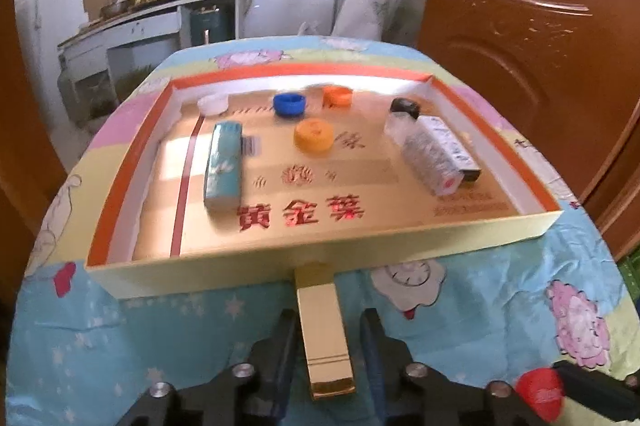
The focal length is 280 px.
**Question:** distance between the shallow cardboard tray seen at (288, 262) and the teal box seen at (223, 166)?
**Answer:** 86 mm

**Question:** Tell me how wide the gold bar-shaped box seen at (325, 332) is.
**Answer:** 18 mm

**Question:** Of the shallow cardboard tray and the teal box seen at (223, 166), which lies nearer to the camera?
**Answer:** the shallow cardboard tray

